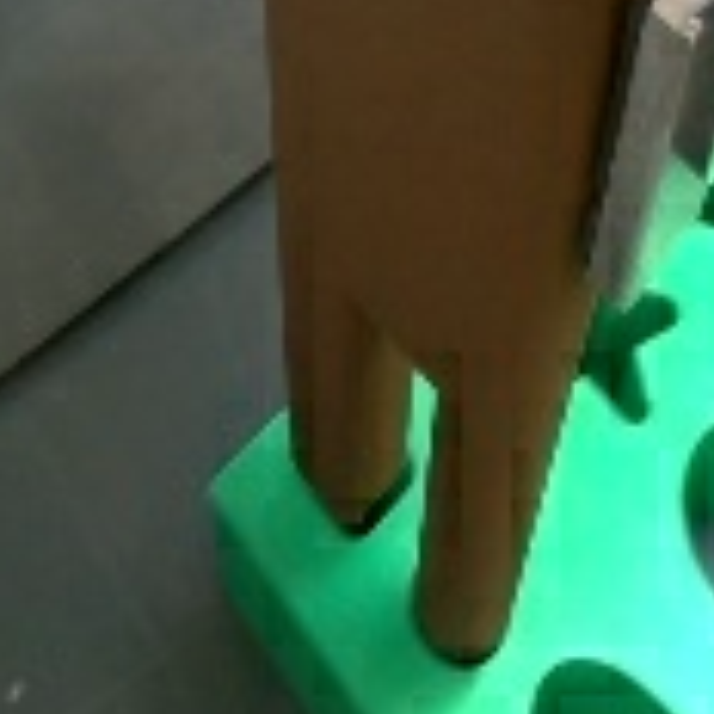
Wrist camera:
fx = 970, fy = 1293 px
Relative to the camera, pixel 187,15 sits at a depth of 35.0 centimeters.
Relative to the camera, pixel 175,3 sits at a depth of 34.7 centimeters.
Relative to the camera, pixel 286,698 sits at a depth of 29.8 centimeters.
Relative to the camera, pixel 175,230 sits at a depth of 35.8 centimeters.
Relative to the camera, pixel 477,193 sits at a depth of 13.7 centimeters.
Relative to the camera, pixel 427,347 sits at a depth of 16.9 centimeters.
